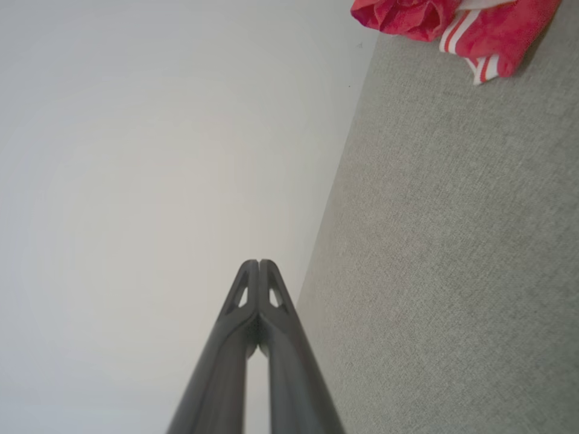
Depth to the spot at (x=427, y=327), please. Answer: 18.7cm
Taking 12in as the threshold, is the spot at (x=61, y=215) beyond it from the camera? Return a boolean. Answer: true
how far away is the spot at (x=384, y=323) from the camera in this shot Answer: 22.5cm
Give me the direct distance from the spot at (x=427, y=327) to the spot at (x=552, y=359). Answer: 6.7cm
